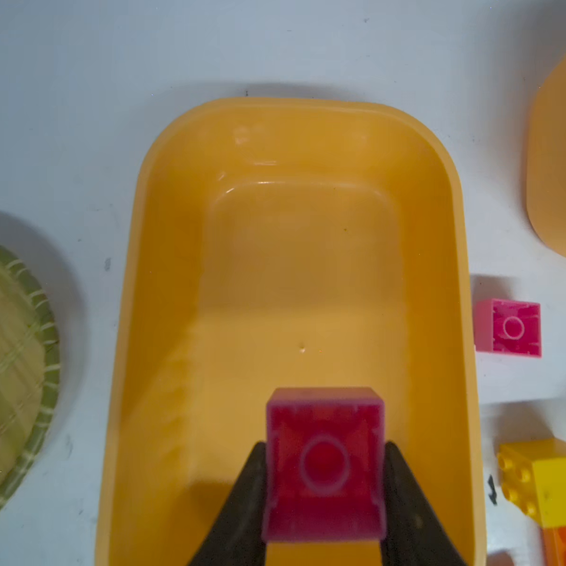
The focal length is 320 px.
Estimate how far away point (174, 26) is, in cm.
24.9
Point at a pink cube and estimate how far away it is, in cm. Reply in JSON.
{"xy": [324, 466], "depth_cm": 8.1}
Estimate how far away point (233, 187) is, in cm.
22.0
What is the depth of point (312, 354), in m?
0.21
